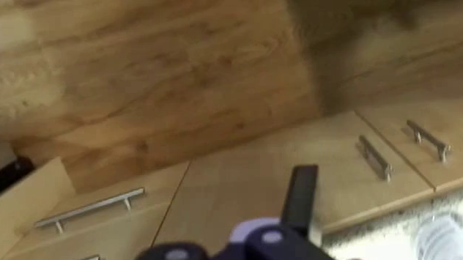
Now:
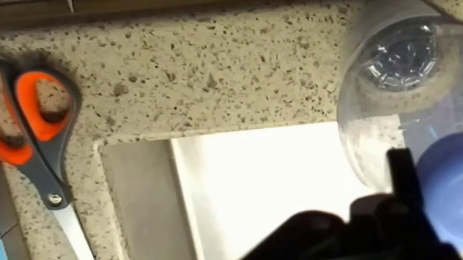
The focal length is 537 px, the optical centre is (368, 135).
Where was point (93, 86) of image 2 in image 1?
out of view
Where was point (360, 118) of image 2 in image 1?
out of view
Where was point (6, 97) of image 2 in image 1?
out of view
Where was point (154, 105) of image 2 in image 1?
out of view
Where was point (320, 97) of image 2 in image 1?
out of view
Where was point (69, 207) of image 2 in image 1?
out of view
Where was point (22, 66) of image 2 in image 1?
out of view
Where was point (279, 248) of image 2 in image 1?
on the gripper
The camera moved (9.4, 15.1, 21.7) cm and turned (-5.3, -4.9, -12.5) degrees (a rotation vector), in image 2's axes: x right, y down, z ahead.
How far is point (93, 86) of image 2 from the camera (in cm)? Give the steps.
Match in image 1: out of view, so can't triangulate
Depth by eye ≈ 38.2 cm
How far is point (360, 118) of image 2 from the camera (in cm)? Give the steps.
Match in image 1: out of view, so can't triangulate
Depth by eye ≈ 22.7 cm
